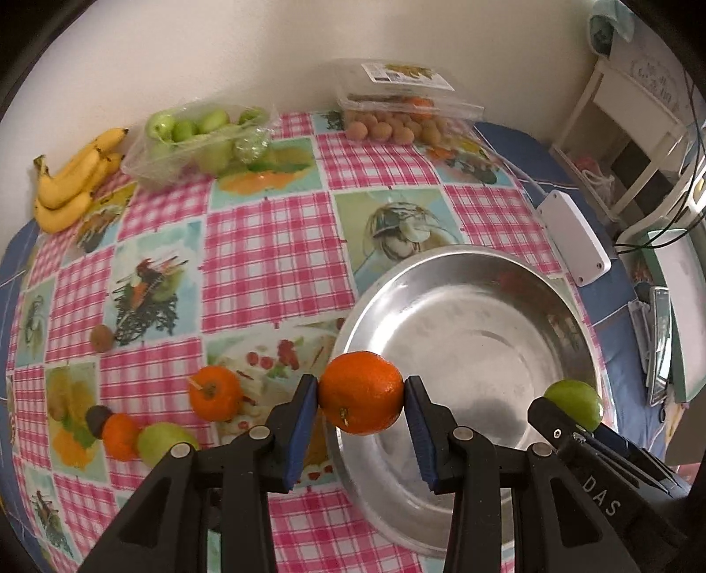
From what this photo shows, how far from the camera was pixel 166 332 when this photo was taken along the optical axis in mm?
179

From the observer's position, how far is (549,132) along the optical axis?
0.375m

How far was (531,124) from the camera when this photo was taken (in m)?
0.365

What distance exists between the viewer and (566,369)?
18.6 cm

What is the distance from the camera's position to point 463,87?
1.017 ft

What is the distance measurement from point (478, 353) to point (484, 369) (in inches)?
0.55

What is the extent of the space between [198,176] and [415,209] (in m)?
0.243

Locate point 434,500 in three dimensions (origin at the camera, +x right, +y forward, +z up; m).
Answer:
(0.054, 0.150, -0.134)

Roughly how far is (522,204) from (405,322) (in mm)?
235

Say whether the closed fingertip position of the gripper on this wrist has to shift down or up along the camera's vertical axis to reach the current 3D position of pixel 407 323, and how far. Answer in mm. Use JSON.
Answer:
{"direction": "up", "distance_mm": 25}

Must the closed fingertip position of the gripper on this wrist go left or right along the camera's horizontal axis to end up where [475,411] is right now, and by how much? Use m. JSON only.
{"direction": "right", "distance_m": 0.089}

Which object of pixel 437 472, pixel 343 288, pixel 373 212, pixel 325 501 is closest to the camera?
pixel 437 472

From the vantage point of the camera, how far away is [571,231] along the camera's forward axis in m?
0.231

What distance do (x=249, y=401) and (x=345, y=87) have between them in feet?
1.033

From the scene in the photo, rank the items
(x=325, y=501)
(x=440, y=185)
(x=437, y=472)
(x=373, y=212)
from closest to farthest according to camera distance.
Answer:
(x=437, y=472) → (x=325, y=501) → (x=373, y=212) → (x=440, y=185)

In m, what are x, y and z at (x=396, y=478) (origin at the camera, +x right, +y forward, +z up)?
(0.026, 0.155, -0.113)

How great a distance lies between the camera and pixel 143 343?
0.566ft

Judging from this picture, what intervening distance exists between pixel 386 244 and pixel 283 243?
0.287 ft

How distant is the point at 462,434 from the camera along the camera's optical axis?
7.2 cm

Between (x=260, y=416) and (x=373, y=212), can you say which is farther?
(x=373, y=212)

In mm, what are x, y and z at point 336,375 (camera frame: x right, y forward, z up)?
(-9, 108, -27)

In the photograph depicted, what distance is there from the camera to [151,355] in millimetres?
170

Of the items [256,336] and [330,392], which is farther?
[256,336]

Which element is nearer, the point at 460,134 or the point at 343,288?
the point at 343,288

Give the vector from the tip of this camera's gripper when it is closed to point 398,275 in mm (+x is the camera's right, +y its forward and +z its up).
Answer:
(28, 49, 58)

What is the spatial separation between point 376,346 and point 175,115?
370 millimetres

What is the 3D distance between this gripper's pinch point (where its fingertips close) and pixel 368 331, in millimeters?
50
